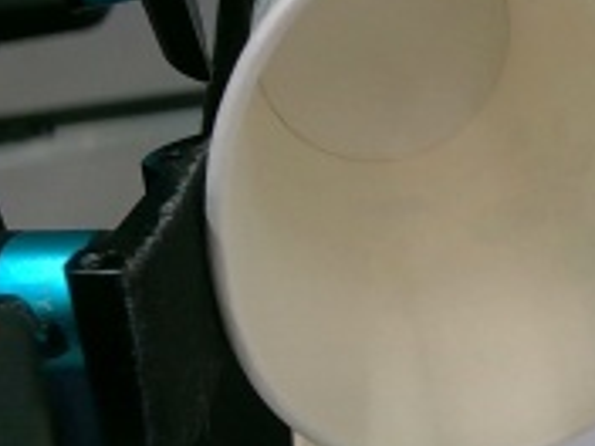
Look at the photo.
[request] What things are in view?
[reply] A pale cup seen from its open end, black gripper parts and a shiny blue part are in view.
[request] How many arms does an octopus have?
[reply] An octopus has eight arms.
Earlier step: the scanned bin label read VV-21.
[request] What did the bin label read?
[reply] It read VV-21.
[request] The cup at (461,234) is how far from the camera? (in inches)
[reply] Looks like 4.7 inches.
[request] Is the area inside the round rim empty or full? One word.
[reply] Empty
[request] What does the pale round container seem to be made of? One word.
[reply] Paper
